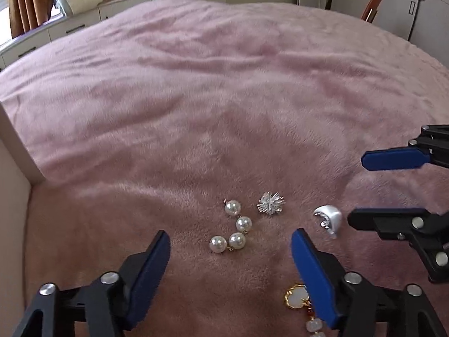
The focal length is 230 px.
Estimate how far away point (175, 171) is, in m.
0.187
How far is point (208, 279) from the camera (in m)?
0.135
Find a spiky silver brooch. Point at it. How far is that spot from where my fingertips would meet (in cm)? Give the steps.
Where the fingertips would meet: at (228, 235), depth ≈ 13.1 cm
Spiky silver brooch: at (271, 204), depth ≈ 17.1 cm
Ahead = object depth - fingertip depth = 17.1 - 13.1 = 4.0 cm
Right of the fingertips ≈ 3.3 cm
Down from the fingertips ≈ -1.3 cm
Straight-line distance = sqrt(ahead^2 + right^2 + down^2) = sqrt(4.0^2 + 3.3^2 + (-1.3)^2) = 5.3 cm
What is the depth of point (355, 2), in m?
1.483
